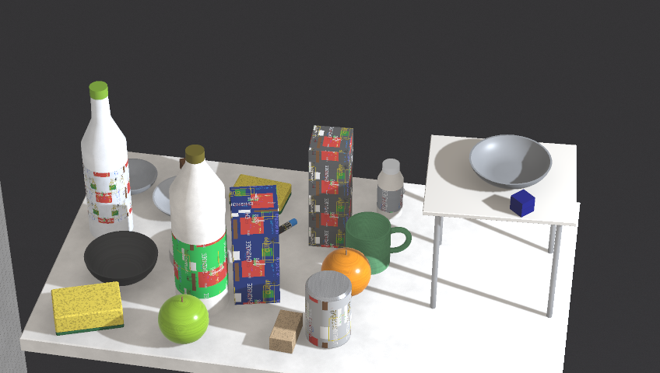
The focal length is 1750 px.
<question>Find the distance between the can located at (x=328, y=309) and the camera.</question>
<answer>275 cm</answer>
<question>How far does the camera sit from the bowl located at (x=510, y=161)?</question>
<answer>284 cm</answer>
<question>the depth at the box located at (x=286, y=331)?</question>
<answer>280 cm</answer>
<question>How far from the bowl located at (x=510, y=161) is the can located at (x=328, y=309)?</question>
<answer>39 cm</answer>
